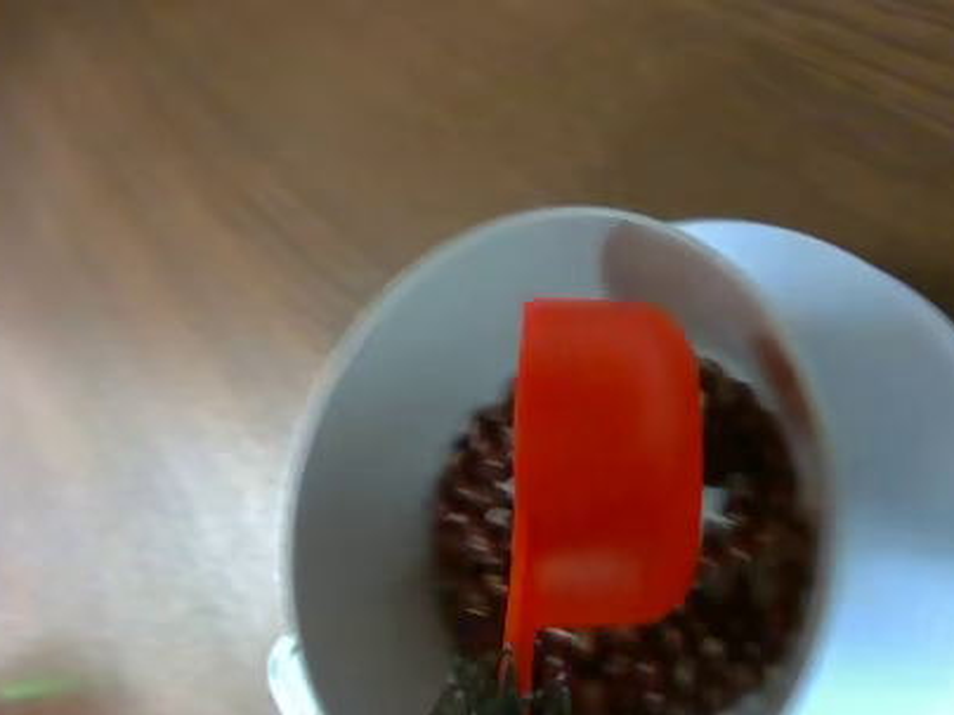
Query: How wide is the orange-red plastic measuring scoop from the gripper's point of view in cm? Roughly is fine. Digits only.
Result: 3
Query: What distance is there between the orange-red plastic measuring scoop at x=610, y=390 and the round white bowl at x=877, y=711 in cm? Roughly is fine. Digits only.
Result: 9
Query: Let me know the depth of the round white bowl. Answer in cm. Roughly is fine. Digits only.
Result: 15
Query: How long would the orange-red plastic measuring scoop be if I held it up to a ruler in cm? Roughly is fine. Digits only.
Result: 5
